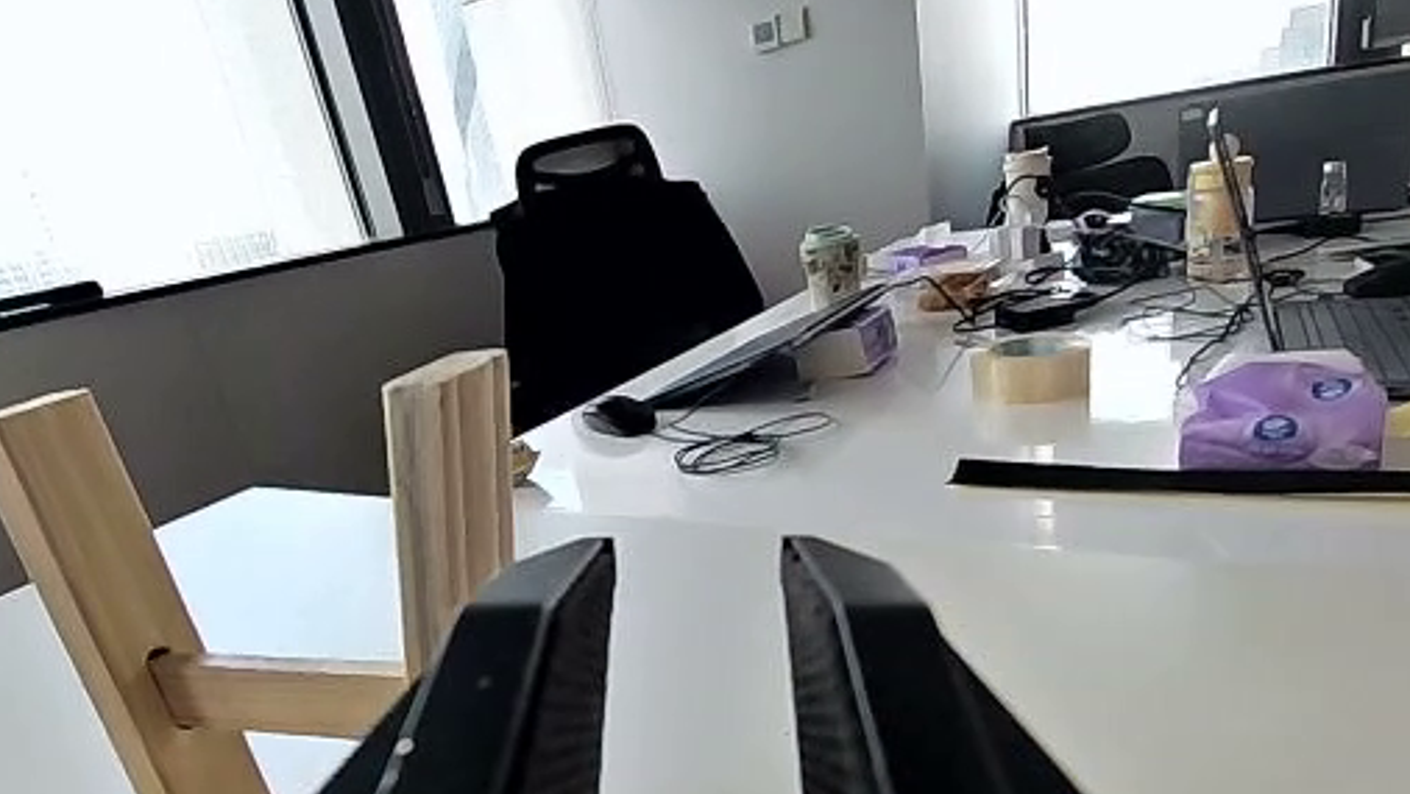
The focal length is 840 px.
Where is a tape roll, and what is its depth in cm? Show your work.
Location: (1029, 371)
Endpoints: (971, 370), (1088, 370)
Size in the image = 1088 - 971 = 117 px
True size ~ 10.0 cm
Depth = focal length * true size / size in the image = 840 * 10.0 / 117 = 71.8 cm
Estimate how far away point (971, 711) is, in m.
0.07
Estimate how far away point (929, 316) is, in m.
1.10
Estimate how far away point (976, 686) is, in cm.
6.8
